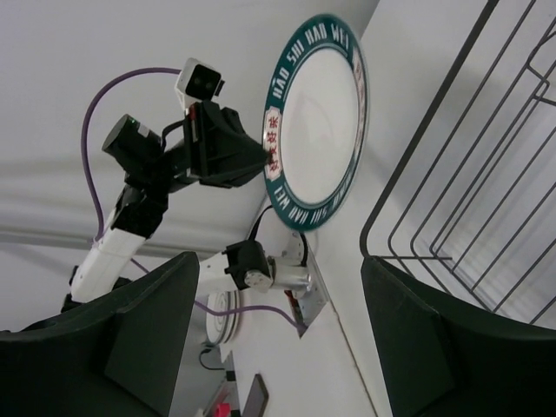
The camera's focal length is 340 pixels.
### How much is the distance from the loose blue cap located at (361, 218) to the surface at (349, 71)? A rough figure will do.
I don't see the loose blue cap anywhere in the frame.

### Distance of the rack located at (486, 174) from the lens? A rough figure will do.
approx. 0.38 m

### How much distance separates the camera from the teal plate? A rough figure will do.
approx. 0.30 m

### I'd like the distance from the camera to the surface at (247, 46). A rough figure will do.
approx. 0.73 m

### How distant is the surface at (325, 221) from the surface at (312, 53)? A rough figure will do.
approx. 0.15 m

